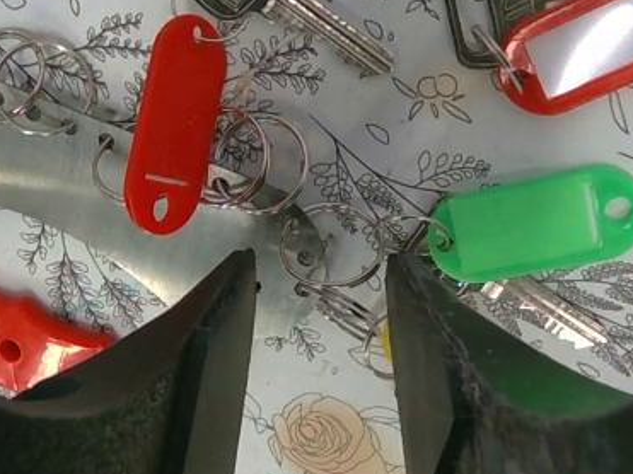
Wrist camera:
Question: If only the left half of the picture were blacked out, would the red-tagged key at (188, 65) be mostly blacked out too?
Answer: Yes.

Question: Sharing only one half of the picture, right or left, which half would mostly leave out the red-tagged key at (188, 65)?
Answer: Right.

